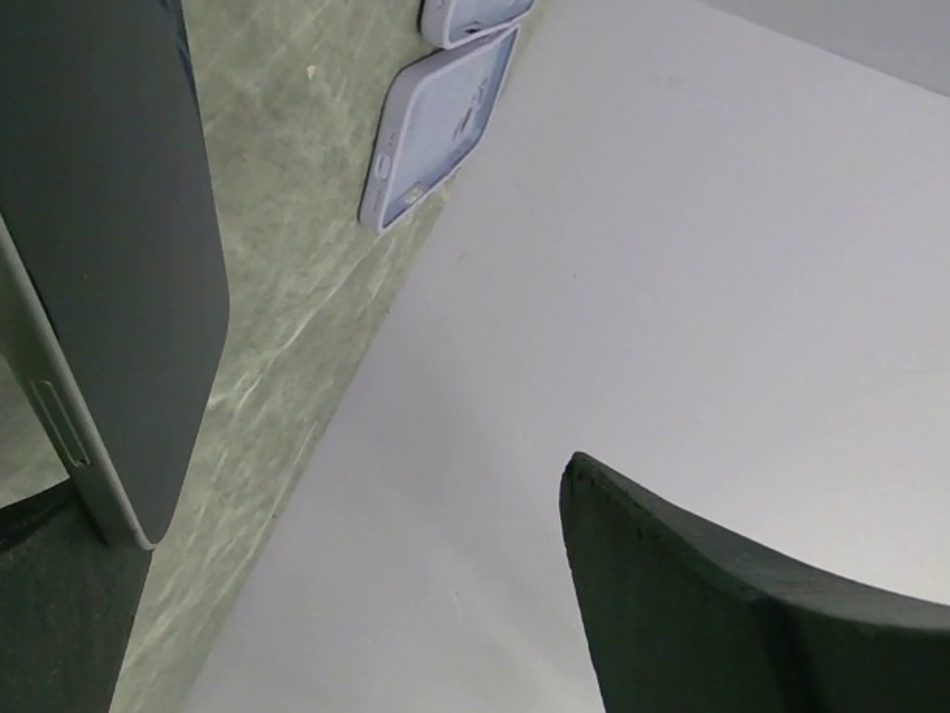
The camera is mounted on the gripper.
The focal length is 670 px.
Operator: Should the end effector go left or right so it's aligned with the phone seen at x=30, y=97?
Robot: Left.
